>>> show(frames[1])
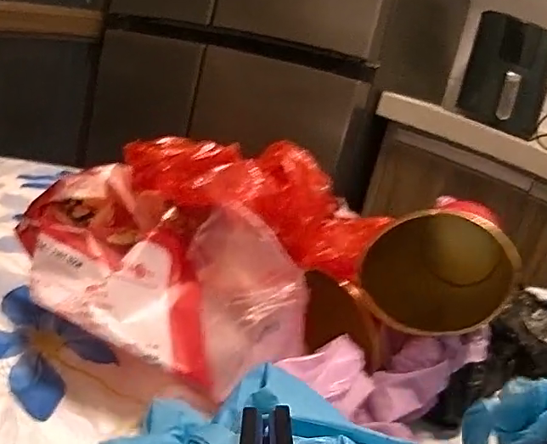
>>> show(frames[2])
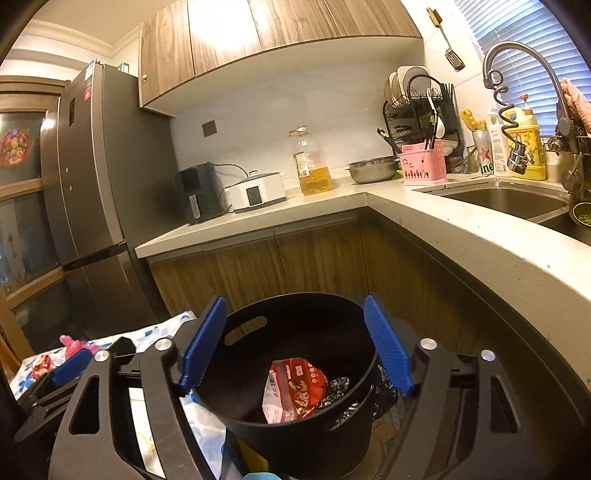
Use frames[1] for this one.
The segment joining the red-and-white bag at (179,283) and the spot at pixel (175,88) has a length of 98.4 cm.
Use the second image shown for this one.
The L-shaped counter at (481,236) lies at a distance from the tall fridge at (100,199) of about 111.9 cm.
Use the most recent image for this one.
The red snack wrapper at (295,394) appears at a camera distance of 33.0 cm.
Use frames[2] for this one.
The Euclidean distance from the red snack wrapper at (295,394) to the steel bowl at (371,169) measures 98.2 cm.
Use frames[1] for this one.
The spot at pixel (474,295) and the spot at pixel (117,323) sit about 16.8 cm from each other.
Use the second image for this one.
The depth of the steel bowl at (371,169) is 101.0 cm.
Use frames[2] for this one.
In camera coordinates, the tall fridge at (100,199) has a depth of 67.7 cm.
